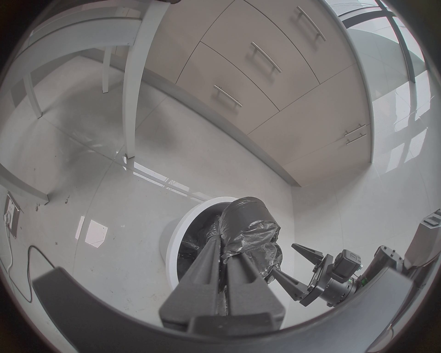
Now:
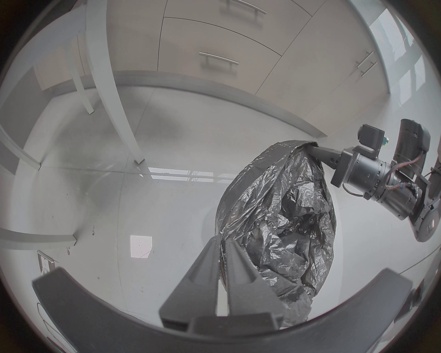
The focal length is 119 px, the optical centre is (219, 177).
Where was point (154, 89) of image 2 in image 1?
[166, 96]
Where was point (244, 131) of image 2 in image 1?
[227, 162]
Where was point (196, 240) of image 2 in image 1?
[153, 241]
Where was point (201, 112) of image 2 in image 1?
[197, 133]
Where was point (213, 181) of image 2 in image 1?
[186, 196]
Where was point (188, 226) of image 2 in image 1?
[150, 227]
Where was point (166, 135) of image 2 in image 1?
[160, 142]
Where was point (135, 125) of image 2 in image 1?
[137, 123]
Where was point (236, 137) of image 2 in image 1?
[218, 165]
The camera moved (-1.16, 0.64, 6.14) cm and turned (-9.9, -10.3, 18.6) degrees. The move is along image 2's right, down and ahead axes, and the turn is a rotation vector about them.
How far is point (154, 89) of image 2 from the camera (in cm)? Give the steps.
Same point in image 1: (166, 96)
Lens distortion: too large to triangulate
Depth ≈ 45.2 cm
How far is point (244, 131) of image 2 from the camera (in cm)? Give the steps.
Same point in image 1: (227, 162)
Lens distortion: small
With the camera's turn undone = (227, 162) rotated by (9.9, 10.3, -18.6) degrees = (240, 135)
Shift in x = 240 - 244 = -4 px, too small to triangulate
Depth ≈ 53.6 cm
